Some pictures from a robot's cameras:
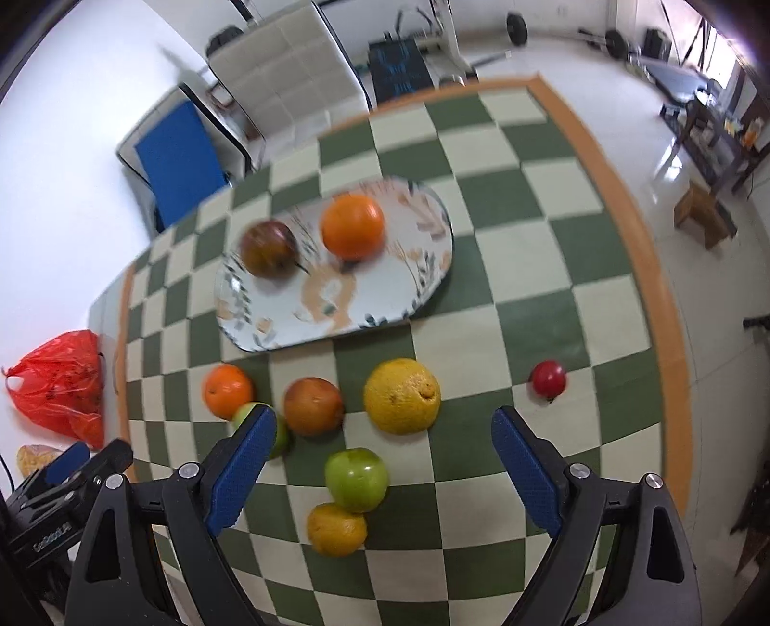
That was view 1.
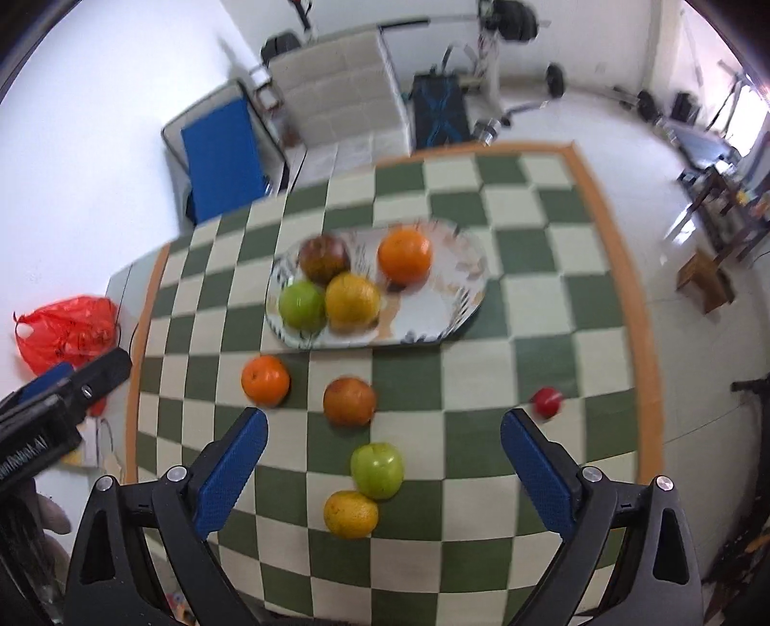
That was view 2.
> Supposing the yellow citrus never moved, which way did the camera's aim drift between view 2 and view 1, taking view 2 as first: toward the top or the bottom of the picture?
the bottom
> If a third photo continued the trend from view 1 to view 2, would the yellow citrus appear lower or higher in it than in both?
lower
